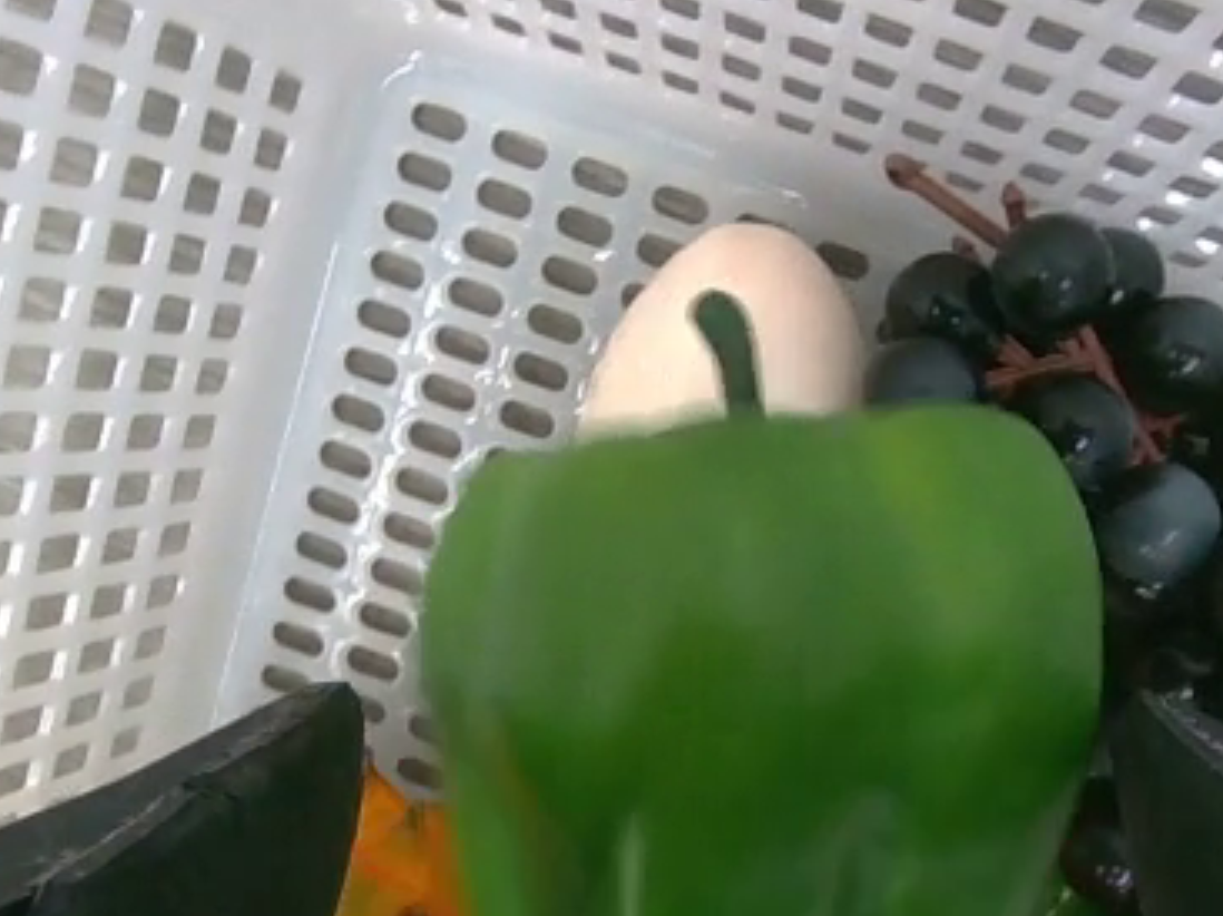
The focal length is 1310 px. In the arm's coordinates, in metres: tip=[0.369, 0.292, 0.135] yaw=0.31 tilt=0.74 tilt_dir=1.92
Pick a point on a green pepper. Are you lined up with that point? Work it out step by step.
Green pepper: pixel (763, 670)
Going straight down, the gripper lands at: (732, 727)
Gap right in the picture ≈ 0.004 m
Gap up in the picture ≈ 0.009 m
Picture right, in the arm's axes = (cos(yaw), sin(yaw)) = (cos(0.31), sin(0.31)) = (0.952, 0.305)
Picture up, in the arm's axes = (-sin(yaw), cos(yaw)) = (-0.305, 0.952)
Move = gap right × picture right + gap up × picture up = 0.004 × (0.952, 0.305) + 0.009 × (-0.305, 0.952) = (0.001, 0.010) m
New position = tip + move = (0.369, 0.292) + (0.001, 0.010) = (0.370, 0.302) m
Length of the move = √(0.001² + 0.010²) = 0.010 m
Lined up (within 0.02 m)? 0.010 < 0.02, so yes
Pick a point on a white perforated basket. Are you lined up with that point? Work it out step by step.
White perforated basket: pixel (192, 155)
Going straight down, the gripper lands at: (732, 727)
Gap right in the picture ≈ -0.094 m
Gap up in the picture ≈ 0.076 m
Picture right, in the arm's axes = (cos(yaw), sin(yaw)) = (cos(0.31), sin(0.31)) = (0.952, 0.305)
Picture up, in the arm's axes = (-sin(yaw), cos(yaw)) = (-0.305, 0.952)
Move = gap right × picture right + gap up × picture up = -0.094 × (0.952, 0.305) + 0.076 × (-0.305, 0.952) = (-0.113, 0.044) m
New position = tip + move = (0.369, 0.292) + (-0.113, 0.044) = (0.256, 0.336) m
Length of the move = √((-0.113)² + 0.044²) = 0.121 m
Lined up (within 0.02 m)? 0.121 ≥ 0.02, so no
